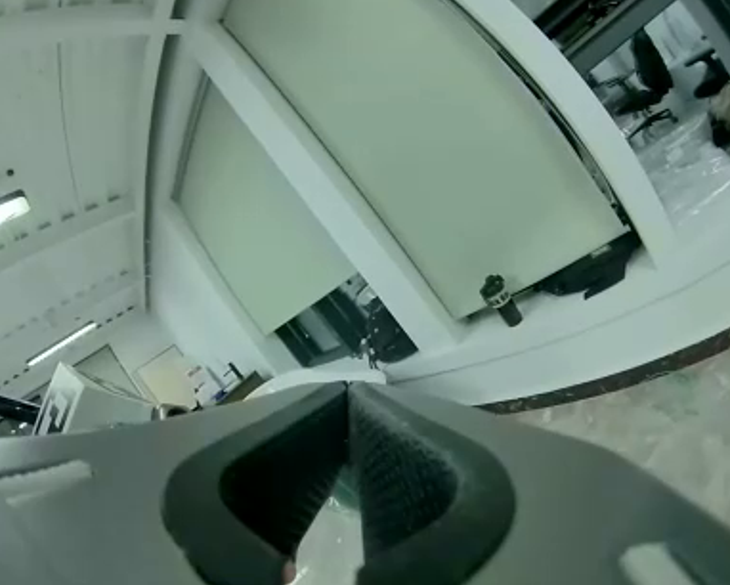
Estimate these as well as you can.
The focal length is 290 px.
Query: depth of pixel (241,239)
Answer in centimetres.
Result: 186.8 cm
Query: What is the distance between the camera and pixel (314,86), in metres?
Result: 0.985 m
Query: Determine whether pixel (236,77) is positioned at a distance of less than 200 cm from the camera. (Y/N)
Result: Y
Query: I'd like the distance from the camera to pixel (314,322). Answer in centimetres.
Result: 205.6 cm
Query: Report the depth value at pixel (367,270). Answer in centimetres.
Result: 121.1 cm
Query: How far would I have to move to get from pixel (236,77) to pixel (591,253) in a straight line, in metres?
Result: 1.587 m
